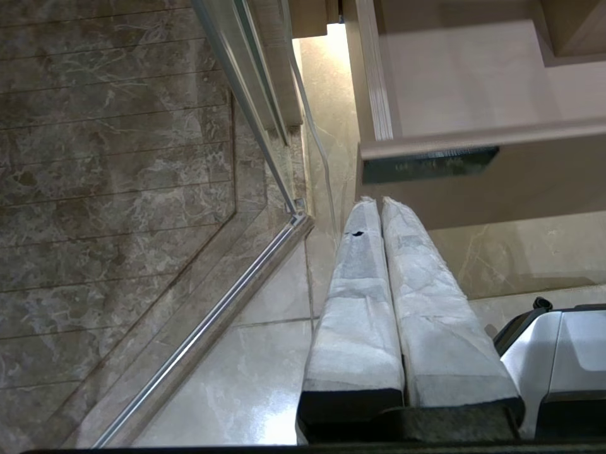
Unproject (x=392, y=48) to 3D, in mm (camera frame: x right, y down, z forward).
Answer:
(118, -233, 530)

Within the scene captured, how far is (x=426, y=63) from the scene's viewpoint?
20.47 inches

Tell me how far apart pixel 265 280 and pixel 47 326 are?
1.198ft

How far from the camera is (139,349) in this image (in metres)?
0.695

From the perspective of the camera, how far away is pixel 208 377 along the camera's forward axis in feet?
2.260

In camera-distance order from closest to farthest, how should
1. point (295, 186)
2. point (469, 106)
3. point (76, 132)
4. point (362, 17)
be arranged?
point (362, 17)
point (469, 106)
point (295, 186)
point (76, 132)

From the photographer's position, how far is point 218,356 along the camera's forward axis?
697 millimetres

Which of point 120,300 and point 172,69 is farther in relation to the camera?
point 172,69

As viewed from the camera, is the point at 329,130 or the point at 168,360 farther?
the point at 329,130

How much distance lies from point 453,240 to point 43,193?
0.748 meters

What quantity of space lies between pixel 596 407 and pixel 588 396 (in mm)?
14

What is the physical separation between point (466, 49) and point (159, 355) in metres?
0.641

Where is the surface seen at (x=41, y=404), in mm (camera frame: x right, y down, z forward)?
(-413, 284, 693)

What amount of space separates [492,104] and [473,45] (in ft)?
0.291

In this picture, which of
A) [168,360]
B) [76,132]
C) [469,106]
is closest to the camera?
[469,106]

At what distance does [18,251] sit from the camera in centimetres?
76.8

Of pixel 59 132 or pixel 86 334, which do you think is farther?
pixel 59 132

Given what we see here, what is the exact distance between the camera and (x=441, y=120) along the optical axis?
1.638 ft

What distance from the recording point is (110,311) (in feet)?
2.348

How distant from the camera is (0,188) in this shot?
81.0 cm

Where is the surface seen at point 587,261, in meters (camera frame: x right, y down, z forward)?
(0.502, 0.062, 0.676)

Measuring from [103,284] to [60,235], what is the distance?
4.96 inches

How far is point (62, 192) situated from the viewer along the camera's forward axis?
0.794 metres
